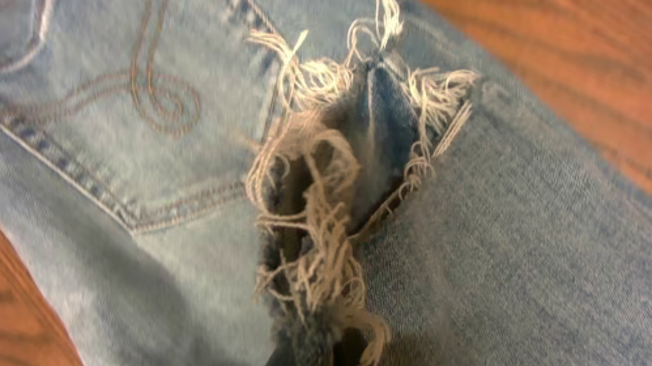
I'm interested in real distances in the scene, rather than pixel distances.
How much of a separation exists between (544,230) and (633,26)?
0.319 ft

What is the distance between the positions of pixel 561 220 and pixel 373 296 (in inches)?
3.36

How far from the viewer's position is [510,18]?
19.2cm

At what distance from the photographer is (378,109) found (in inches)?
6.99

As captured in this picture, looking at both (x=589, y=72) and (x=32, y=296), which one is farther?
(x=32, y=296)

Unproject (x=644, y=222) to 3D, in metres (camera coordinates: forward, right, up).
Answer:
(0.178, 0.134, -0.017)

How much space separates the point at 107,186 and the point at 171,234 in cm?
3.9

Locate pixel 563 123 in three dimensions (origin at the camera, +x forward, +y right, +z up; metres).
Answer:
(0.182, 0.102, 0.025)

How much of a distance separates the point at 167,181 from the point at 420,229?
4.50 inches

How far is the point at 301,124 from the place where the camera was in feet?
0.597

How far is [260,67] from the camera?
7.46 inches

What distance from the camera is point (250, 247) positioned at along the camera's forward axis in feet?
0.618

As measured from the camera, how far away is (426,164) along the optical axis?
18.0 centimetres

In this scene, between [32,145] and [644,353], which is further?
[32,145]

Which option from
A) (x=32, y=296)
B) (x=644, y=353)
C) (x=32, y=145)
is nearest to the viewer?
(x=644, y=353)

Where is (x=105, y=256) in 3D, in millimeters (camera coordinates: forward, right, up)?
(191, -101, -34)

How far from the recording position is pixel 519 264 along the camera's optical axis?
6.93 inches

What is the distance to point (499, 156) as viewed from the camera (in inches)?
7.11

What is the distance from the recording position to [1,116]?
7.79 inches

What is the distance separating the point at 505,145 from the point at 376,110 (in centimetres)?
5.7

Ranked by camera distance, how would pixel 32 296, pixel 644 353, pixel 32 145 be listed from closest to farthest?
1. pixel 644 353
2. pixel 32 145
3. pixel 32 296

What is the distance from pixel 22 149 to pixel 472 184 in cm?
20.6

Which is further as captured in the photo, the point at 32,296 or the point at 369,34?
the point at 32,296
